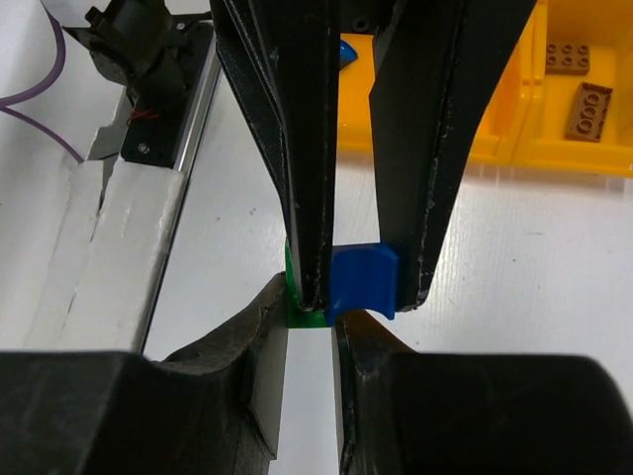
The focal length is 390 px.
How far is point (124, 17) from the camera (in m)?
0.352
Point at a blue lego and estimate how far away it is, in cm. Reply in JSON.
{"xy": [363, 277], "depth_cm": 8.9}
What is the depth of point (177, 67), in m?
0.453
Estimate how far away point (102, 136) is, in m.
0.499
